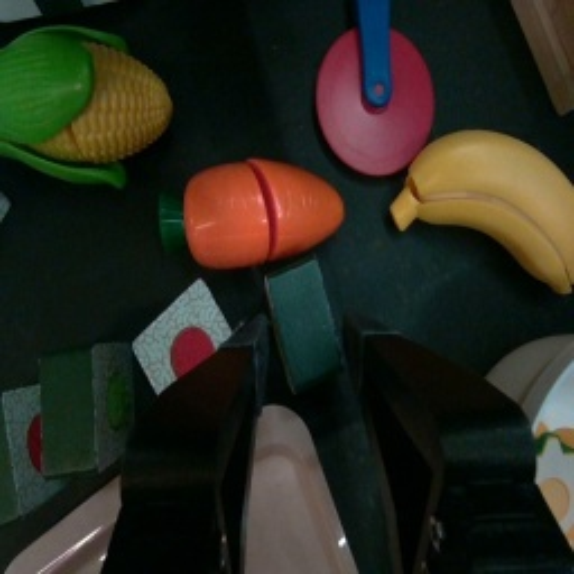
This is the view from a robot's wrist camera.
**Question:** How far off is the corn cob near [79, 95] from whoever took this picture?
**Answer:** 13.3 cm

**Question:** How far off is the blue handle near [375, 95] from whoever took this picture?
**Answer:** 15.5 cm

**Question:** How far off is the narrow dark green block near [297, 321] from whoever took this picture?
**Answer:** 13.0 cm

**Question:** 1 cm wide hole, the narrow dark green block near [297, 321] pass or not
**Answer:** No

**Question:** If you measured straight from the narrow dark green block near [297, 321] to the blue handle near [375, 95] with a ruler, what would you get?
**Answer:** 8.5 cm

